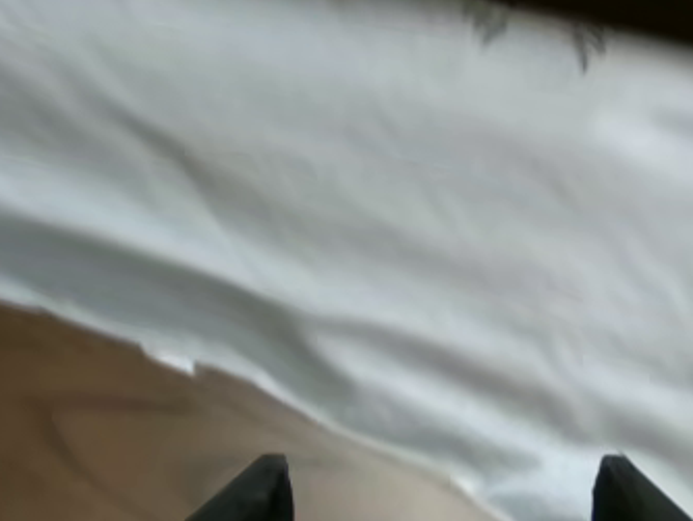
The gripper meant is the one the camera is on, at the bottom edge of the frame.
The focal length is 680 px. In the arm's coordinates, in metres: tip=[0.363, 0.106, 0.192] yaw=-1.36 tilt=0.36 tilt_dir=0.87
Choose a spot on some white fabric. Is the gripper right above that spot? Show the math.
White fabric: pixel (544, 264)
Where the gripper would land: (553, 275)
Error right in the picture ≈ -0.004 m
Error up in the picture ≈ 0.005 m
Picture right, in the arm's axes = (cos(yaw), sin(yaw)) = (cos(-1.36), sin(-1.36)) = (0.209, -0.978)
Picture up, in the arm's axes = (-sin(yaw), cos(yaw)) = (0.978, 0.209)
Move = error right * picture right + error up * picture up = -0.004 * (0.209, -0.978) + 0.005 * (0.978, 0.209) = (0.004, 0.005) m
Target = tip + move = (0.363, 0.106) + (0.004, 0.005) = (0.367, 0.111) m
Distance to move = sqrt(0.004^2 + 0.005^2) = 0.006 m
Lined up (within 0.02 m)? 0.006 < 0.02, so yes
